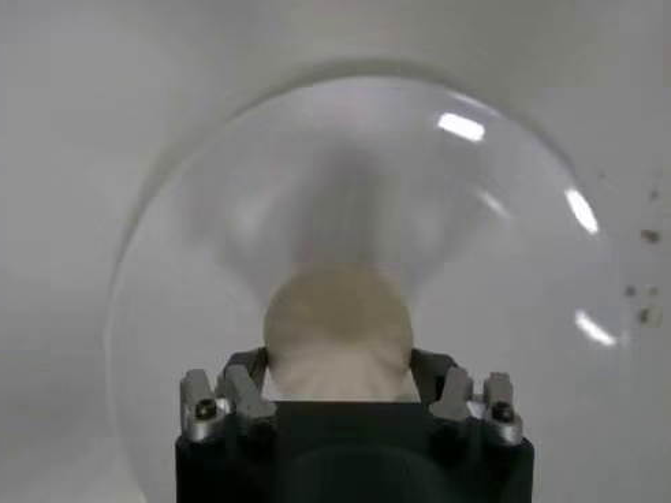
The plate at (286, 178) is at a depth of 26.7 centimeters.
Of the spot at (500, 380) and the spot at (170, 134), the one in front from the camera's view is the spot at (500, 380).
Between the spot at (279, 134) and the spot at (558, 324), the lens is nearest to the spot at (279, 134).
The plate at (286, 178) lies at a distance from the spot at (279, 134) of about 2.6 centimeters.
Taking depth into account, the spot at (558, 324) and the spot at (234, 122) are 24.5 centimeters apart.
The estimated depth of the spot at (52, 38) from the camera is 25.6 centimeters.
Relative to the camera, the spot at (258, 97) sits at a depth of 27.6 centimeters.
